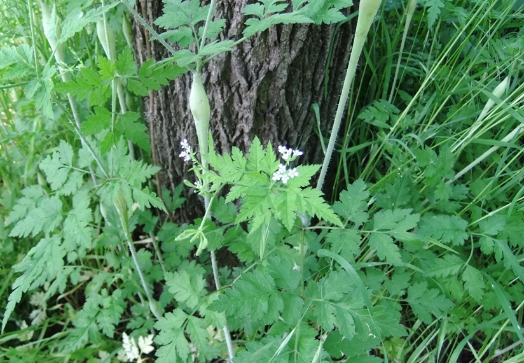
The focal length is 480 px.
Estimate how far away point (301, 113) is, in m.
0.436
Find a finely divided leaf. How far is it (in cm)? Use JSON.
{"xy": [252, 298], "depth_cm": 31.0}
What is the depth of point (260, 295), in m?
0.311
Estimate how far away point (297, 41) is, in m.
0.388
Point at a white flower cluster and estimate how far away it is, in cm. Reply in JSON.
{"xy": [283, 167], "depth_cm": 29.4}
